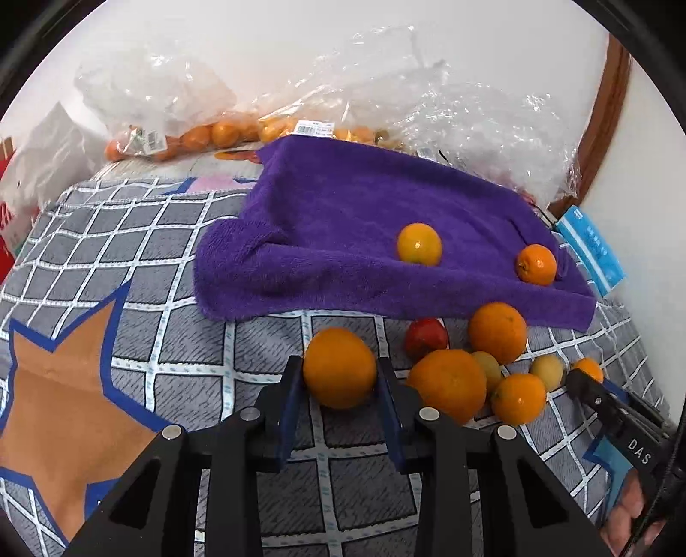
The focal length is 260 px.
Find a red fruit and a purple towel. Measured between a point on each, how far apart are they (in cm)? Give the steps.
Red fruit: at (427, 335), depth ≈ 13.1 cm
Purple towel: at (313, 236), depth ≈ 18.3 cm
Difference across the image ≈ 9.0 cm
Depth difference = 18.3 - 13.1 = 5.2 cm
Distance = √(difference across the image² + depth difference²) = √(9.0² + 5.2²) = 10.4 cm
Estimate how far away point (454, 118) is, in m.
0.275
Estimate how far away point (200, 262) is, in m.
0.112
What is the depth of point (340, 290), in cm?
13.8
